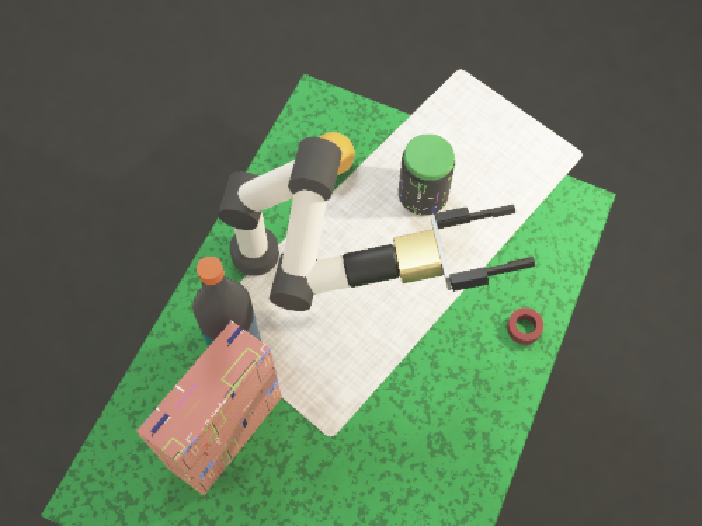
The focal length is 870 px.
Question: Work out which of pixel column 164, row 450 and the jar at column 426, row 174 is closer to the camera.
Answer: Going with pixel column 164, row 450.

Question: please estimate depth for the box at column 214, row 408
A rough figure will do.
Answer: Maybe 1.07 m.

Question: How far apart, point to point, are the box at column 214, row 408 and the jar at column 426, row 174? A rough figure will do.
Answer: Just about 0.49 m.

Question: Is pixel column 426, row 156 less than 0.5 m away from where the picture was taken? (Y/N)
Answer: N

Question: Of the two, pixel column 405, row 101 and pixel column 198, row 464, which is closest to the camera?
Answer: Pretty sure it's pixel column 198, row 464.

